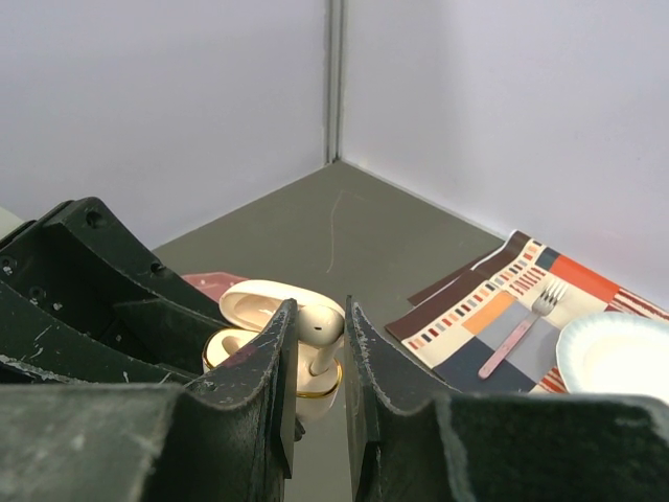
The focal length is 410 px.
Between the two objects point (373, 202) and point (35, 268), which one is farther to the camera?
point (373, 202)

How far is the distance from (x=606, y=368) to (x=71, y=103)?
74.7 centimetres

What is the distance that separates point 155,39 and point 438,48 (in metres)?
0.434

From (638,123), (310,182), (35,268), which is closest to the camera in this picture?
(35,268)

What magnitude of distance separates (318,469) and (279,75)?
63.9 cm

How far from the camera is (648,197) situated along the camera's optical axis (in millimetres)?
551

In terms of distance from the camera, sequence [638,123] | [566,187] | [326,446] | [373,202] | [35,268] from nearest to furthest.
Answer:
[35,268] < [326,446] < [638,123] < [566,187] < [373,202]

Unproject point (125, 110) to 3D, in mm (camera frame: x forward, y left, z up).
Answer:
(577, 296, 205)

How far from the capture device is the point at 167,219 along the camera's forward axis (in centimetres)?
70.6

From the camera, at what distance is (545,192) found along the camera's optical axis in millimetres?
647

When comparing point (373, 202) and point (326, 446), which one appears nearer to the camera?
point (326, 446)

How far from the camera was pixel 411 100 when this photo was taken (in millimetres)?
745

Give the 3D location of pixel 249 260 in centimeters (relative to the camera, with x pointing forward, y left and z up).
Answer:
(64.4, 13.3, -1.0)

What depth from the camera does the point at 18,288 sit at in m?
0.146

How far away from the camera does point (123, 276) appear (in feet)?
0.541

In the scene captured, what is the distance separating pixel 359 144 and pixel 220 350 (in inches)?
30.75

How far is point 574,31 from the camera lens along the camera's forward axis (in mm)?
529

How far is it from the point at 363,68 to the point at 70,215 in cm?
73.4

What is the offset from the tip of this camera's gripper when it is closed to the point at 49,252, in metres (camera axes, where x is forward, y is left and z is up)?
(0.009, 0.107, 0.021)

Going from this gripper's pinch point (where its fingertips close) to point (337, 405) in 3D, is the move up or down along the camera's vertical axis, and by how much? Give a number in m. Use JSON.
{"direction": "down", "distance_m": 0.150}

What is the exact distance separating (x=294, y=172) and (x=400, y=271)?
0.371 metres

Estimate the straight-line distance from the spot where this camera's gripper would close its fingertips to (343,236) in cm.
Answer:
55.1

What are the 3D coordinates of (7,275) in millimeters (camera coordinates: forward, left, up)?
(143, 115, -8)

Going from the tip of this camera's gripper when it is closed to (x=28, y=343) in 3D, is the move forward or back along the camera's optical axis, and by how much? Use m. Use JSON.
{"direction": "back", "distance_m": 0.019}

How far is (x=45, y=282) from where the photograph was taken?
155 millimetres

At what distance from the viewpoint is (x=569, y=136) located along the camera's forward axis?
1.927ft

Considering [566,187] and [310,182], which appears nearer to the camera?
[566,187]
